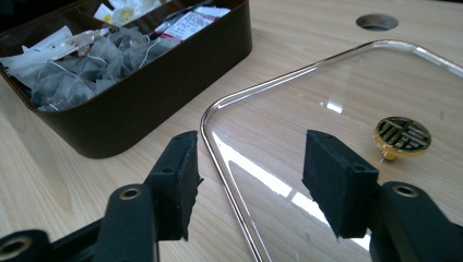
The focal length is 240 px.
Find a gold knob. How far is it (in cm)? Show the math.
Pixel: (402, 135)
Opposite edges: (376, 141), (428, 131)
Span in pixels = sqrt((428 - 376)**2 + (141 - 131)**2) = 53 px
Real span ~ 3.4 cm
Depth = focal length * real span / span in pixels = 240 * 3.4 / 53 = 15.4 cm
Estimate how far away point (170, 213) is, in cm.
7.0
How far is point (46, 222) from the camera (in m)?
0.19
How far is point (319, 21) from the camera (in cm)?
33.5
